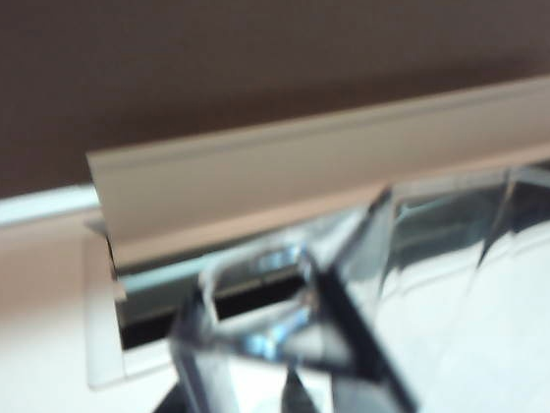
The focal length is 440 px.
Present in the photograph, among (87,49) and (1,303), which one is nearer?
(1,303)

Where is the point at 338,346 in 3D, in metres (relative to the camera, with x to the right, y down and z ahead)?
(0.026, 0.058, 0.186)

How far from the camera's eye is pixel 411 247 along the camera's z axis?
24.9 centimetres

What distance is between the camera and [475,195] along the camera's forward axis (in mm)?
299

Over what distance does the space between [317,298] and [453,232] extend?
0.326 feet

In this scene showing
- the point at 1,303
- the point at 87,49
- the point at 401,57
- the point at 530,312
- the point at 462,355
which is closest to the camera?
the point at 462,355

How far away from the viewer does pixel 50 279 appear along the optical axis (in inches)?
9.44

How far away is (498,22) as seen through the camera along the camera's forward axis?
1.094 ft

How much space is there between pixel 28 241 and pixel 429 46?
0.979 feet

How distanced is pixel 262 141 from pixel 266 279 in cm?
8.8

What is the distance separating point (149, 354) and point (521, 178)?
0.276 meters

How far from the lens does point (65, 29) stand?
23.8cm

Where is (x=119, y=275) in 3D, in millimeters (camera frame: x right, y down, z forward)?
(-83, 37, 241)

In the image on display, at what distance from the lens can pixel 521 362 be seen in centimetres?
17.9

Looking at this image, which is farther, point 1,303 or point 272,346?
point 1,303

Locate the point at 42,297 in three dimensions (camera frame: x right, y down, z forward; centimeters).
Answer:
(-11.6, 4.5, 22.7)

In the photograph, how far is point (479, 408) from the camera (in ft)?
0.532

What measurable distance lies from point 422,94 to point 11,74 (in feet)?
0.902

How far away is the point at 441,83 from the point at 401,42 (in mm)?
55

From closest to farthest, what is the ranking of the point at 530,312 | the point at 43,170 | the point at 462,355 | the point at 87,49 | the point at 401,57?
1. the point at 462,355
2. the point at 530,312
3. the point at 87,49
4. the point at 43,170
5. the point at 401,57

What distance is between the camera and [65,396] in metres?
0.175

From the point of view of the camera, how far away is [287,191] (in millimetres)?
293

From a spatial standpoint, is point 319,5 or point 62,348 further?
point 319,5
